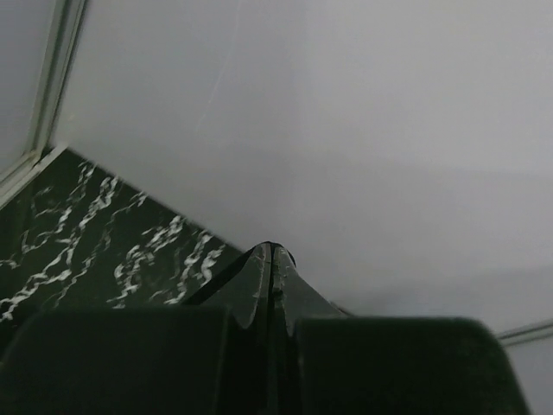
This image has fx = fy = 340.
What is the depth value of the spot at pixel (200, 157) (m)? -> 0.653 meters
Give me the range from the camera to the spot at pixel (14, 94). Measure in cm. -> 49.9 centimeters
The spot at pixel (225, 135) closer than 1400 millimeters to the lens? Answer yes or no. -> yes
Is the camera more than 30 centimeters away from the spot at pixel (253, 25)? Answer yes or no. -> yes
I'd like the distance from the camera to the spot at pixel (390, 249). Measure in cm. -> 74.9 centimeters
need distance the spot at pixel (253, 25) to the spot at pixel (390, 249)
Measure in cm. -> 52.9 centimeters
